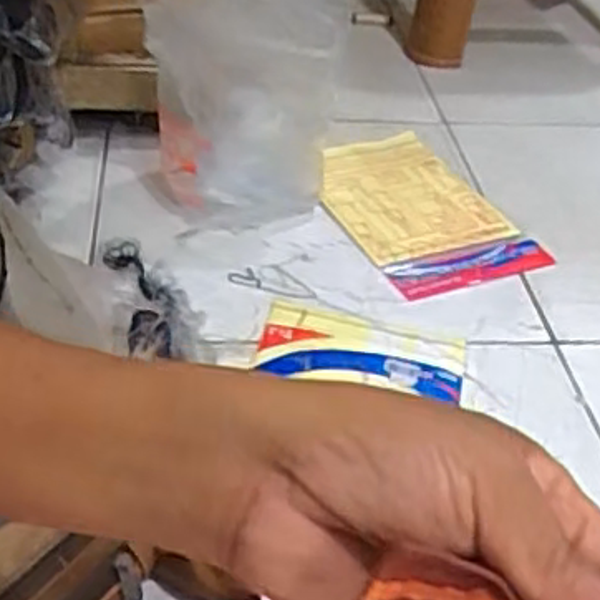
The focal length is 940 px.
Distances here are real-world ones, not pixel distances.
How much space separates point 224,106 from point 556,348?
35.8 cm

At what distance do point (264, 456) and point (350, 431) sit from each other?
0.027 metres

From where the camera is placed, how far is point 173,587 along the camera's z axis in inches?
23.21

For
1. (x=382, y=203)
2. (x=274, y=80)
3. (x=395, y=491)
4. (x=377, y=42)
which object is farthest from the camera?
(x=377, y=42)

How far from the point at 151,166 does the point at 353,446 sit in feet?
2.505

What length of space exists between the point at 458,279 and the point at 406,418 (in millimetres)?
620

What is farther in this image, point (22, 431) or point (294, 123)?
point (294, 123)

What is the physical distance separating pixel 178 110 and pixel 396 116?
32.8cm

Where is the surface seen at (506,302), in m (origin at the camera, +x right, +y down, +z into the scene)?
(0.181, 0.001, 0.848)

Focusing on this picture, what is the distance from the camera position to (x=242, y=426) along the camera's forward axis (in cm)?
27.4

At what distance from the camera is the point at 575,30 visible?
1234 millimetres

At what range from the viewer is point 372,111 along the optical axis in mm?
1135

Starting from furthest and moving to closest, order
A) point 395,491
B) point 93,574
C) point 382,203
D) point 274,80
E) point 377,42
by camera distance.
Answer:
point 377,42
point 382,203
point 274,80
point 93,574
point 395,491

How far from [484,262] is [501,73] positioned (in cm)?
36.6

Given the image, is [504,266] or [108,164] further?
[108,164]

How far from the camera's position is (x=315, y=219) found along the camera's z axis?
931mm

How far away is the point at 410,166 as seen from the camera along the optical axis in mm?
1011

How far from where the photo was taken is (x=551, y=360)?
31.24 inches

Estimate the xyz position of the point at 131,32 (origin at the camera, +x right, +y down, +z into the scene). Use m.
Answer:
(-0.179, -0.285, 0.979)

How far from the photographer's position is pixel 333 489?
26.0 centimetres

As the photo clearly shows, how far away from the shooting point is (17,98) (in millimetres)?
721

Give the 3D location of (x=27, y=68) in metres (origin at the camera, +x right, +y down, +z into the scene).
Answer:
(-0.210, -0.178, 0.705)

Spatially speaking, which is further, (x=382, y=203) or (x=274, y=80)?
(x=382, y=203)
